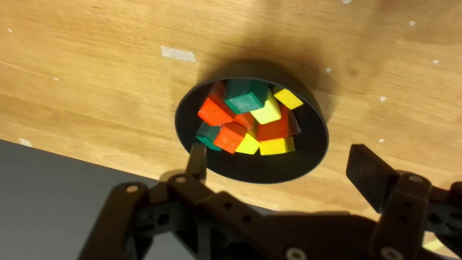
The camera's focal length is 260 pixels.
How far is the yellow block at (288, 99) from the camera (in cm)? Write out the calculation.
Physical span ≈ 3.4 cm
Endpoints: (274, 87), (297, 106)
Span in pixels = √((297 − 274)² + (106 − 87)²) = 30 px
Depth = focal length × physical span ÷ span in pixels = 260 × 3.4 ÷ 30 = 29.5 cm
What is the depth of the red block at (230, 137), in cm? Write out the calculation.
Physical span ≈ 2.8 cm
Endpoints: (220, 131), (240, 142)
Span in pixels = √((240 − 220)² + (142 − 131)²) = 23 px
Depth = focal length × physical span ÷ span in pixels = 260 × 2.8 ÷ 23 = 31.7 cm
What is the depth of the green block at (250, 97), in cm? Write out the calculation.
Physical span ≈ 4.5 cm
Endpoints: (224, 94), (265, 99)
Span in pixels = √((265 − 224)² + (99 − 94)²) = 41 px
Depth = focal length × physical span ÷ span in pixels = 260 × 4.5 ÷ 41 = 28.5 cm
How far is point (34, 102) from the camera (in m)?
0.439
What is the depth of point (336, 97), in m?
0.310
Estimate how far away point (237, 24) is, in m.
0.271
